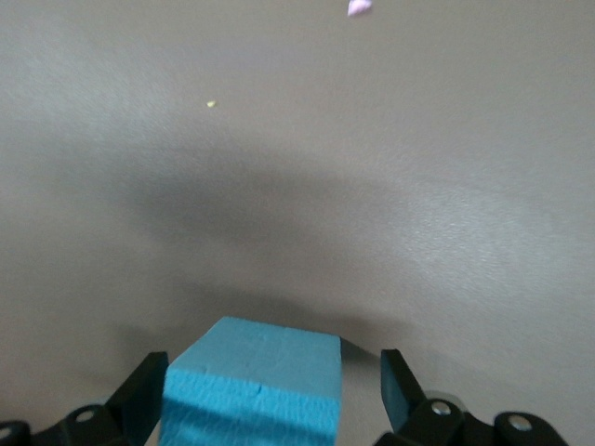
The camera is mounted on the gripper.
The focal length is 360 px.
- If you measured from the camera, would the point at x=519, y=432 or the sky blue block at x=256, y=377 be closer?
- The point at x=519, y=432.
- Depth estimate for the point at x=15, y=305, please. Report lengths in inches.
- 7.4 inches.
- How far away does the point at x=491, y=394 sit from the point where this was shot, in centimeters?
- 16.6 centimeters.
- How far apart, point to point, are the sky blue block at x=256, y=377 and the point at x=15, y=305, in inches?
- 6.0 inches.
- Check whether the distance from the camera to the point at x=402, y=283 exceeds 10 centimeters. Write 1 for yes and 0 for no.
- 1
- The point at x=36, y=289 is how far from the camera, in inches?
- 7.4 inches.
